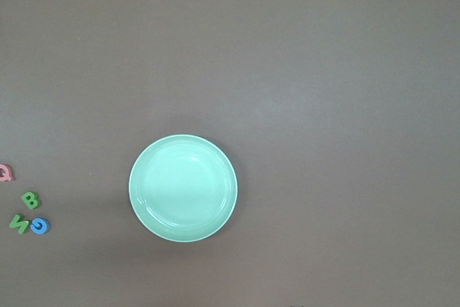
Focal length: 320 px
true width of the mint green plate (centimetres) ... 19.8
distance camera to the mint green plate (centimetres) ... 59.7
